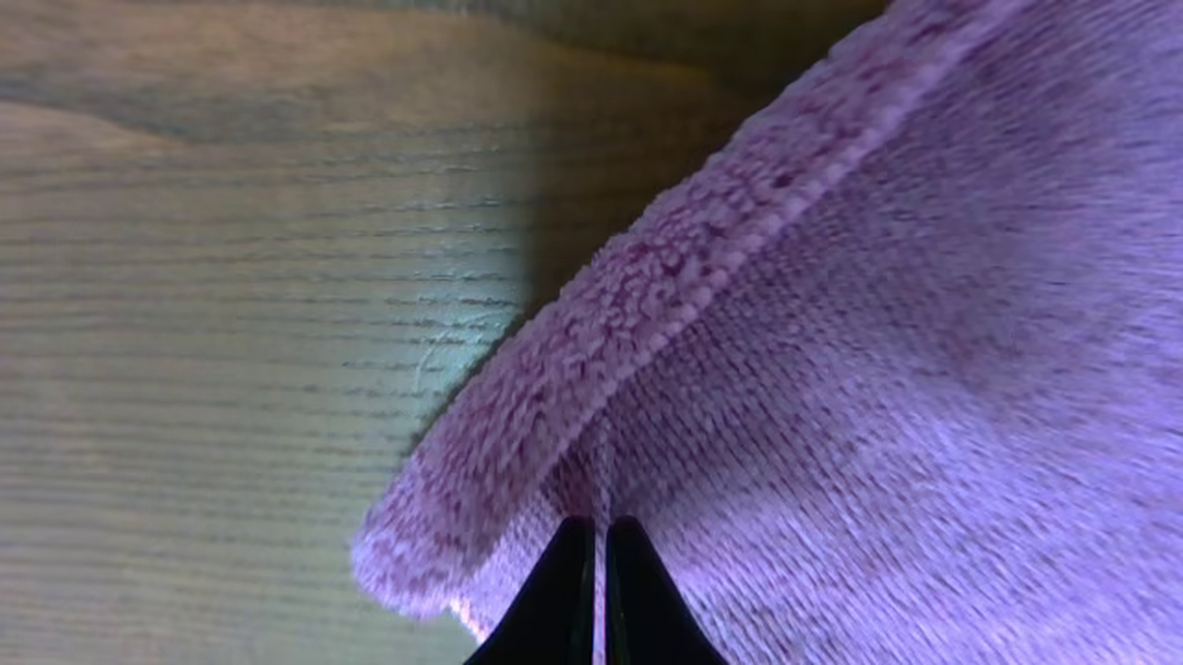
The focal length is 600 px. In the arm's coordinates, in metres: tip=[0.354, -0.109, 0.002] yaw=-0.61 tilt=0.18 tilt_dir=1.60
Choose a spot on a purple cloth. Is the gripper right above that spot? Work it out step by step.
Purple cloth: pixel (843, 375)
Where the gripper would land: (596, 515)
Gap right in the picture ≈ 0.037 m
Gap up in the picture ≈ 0.029 m
Picture right, in the arm's axes = (cos(yaw), sin(yaw)) = (cos(-0.61), sin(-0.61)) = (0.820, -0.573)
Picture up, in the arm's axes = (-sin(yaw), cos(yaw)) = (0.573, 0.820)
Move = gap right × picture right + gap up × picture up = 0.037 × (0.820, -0.573) + 0.029 × (0.573, 0.820) = (0.047, 0.003) m
New position = tip + move = (0.354, -0.109) + (0.047, 0.003) = (0.401, -0.106) m
Distance to move = √(0.047² + 0.003²) = 0.047 m
Lined up (within 0.02 m)? 0.047 ≥ 0.02, so no
